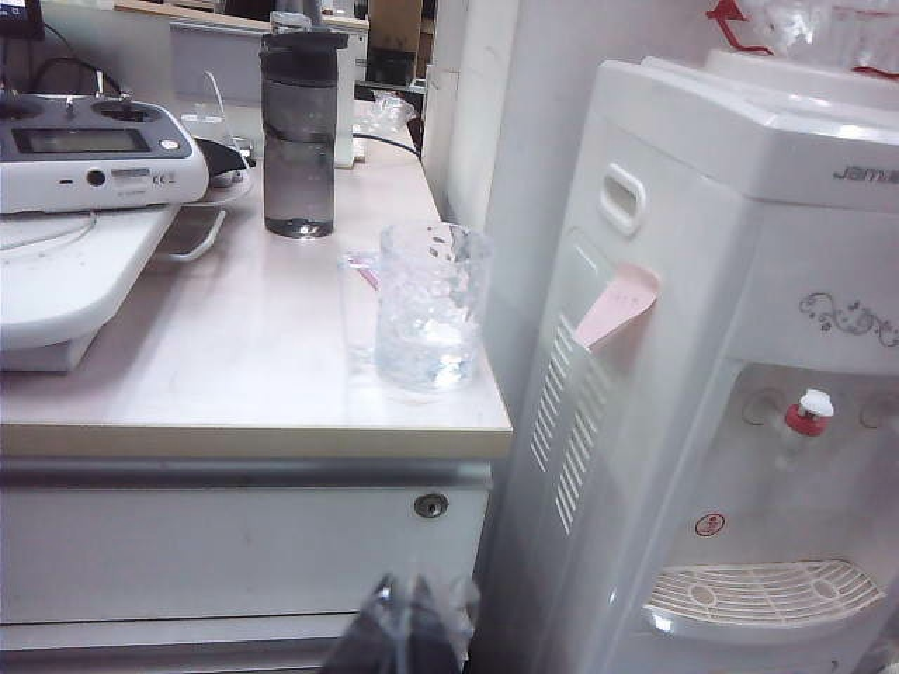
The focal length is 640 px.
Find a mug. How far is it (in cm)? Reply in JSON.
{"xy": [429, 311], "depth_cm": 42.4}
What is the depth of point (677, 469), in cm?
45.5
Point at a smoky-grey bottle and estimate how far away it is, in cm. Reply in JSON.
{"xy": [299, 134], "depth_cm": 61.1}
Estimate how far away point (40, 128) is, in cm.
48.0
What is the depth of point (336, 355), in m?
0.464
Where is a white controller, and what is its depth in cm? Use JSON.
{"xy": [92, 148], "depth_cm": 47.6}
